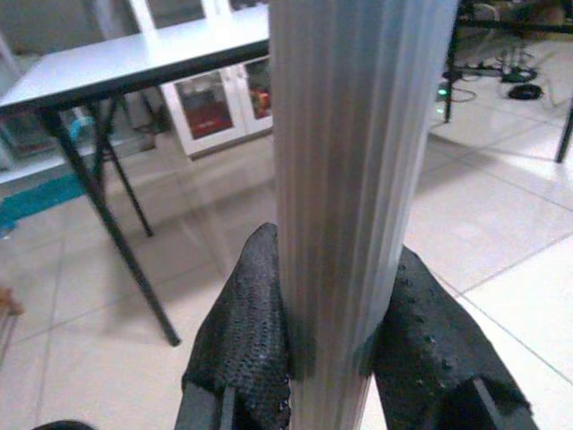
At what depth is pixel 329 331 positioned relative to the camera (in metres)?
0.066

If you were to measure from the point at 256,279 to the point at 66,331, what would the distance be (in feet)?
4.044

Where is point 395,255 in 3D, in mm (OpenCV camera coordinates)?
(18, 7, 61)

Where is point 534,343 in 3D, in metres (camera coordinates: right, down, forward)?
(0.552, 0.289, 0.822)

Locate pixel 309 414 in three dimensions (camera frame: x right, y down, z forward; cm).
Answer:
(0.5, 4.7, 8.6)

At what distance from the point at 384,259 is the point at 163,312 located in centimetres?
91.7

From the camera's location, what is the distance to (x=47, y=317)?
1.128 metres

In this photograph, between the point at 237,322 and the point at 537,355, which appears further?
the point at 537,355

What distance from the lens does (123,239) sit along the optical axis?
0.776 m

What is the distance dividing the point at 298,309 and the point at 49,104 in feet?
2.332

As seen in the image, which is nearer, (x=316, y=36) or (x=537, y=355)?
(x=316, y=36)

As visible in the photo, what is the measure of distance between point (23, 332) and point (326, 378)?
4.403ft

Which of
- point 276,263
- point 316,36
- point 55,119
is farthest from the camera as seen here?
point 55,119

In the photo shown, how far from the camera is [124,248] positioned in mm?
776

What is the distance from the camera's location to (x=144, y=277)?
82.1 cm

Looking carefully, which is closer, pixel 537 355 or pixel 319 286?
pixel 319 286

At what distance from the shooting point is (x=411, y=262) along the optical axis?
8.1cm

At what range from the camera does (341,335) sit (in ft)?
0.217

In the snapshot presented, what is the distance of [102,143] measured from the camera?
83.7 cm

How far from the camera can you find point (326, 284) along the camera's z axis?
0.060 metres

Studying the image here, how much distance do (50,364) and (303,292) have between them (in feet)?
3.905

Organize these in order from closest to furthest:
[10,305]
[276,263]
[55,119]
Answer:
[276,263] → [55,119] → [10,305]
